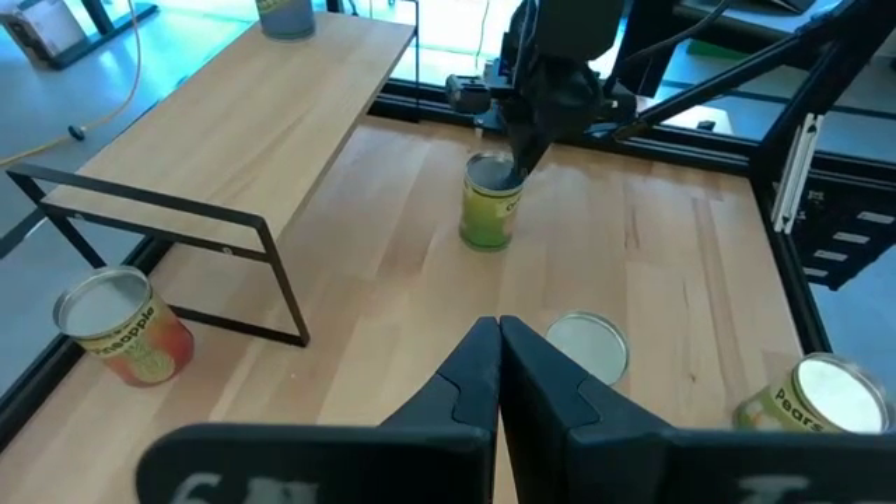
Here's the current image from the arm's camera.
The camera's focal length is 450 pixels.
Would a robot be mistaken if it reported that the orange can at [114, 314] appears left of the green can at [493, 184] in the camera image?
No
If a level laser beam moves downward across the image from its top, which of the orange can at [114, 314] or the green can at [493, 184] does it cross first?
The green can
Would a small rightward step of the gripper, as seen by the wrist camera, shrink its side-to-side gap to the orange can at [114, 314]?
No
